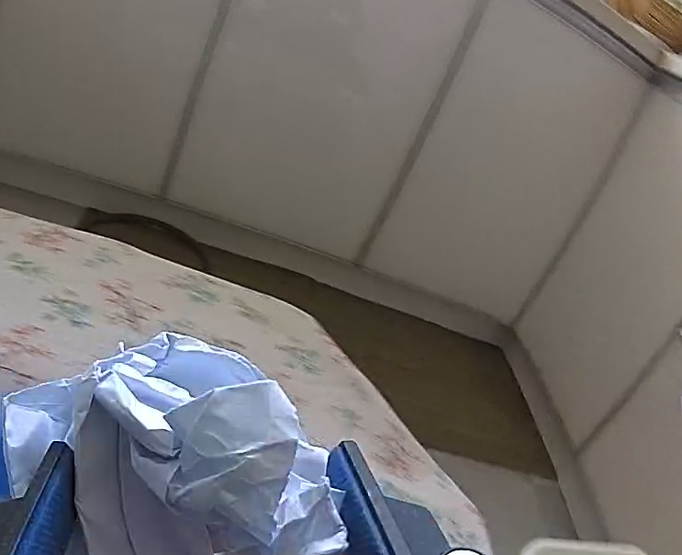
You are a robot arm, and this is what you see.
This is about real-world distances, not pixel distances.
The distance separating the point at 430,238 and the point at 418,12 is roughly 43.0 cm.
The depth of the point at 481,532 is 41.3 cm.
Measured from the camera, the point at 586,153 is 103.8 cm away.
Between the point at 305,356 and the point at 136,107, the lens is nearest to the point at 305,356.
